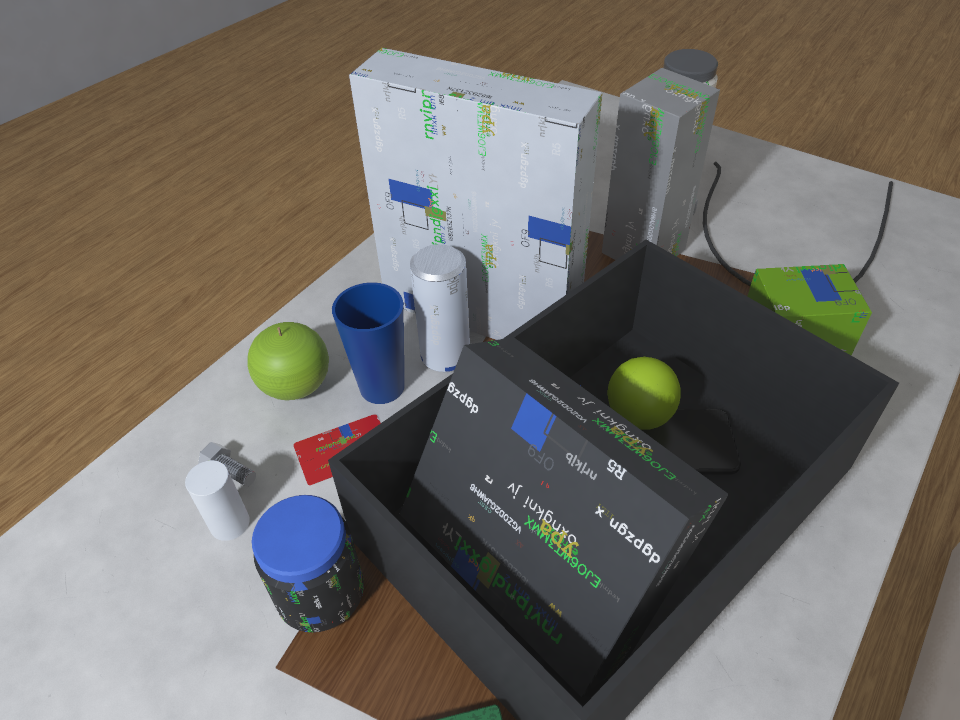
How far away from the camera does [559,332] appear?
72.3 centimetres

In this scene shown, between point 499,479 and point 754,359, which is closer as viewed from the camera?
point 499,479

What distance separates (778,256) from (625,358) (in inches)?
10.37

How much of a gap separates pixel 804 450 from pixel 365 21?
8.874 ft

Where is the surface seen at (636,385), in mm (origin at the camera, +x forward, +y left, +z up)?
(690, -140, -23)

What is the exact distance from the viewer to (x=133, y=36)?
2.677m

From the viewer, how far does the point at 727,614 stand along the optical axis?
24.51 inches

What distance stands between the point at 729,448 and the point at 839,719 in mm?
750

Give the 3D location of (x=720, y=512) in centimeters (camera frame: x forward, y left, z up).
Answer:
(68.0, -21.2, -13.5)

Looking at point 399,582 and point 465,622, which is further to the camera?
point 399,582

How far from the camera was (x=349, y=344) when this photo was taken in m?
0.713

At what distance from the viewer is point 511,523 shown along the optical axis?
0.572 meters

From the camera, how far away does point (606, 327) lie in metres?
0.788

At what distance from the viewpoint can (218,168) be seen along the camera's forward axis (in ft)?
7.475

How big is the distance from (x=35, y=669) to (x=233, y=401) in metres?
0.288

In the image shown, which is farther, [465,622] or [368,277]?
[368,277]

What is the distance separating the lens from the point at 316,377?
2.485 feet
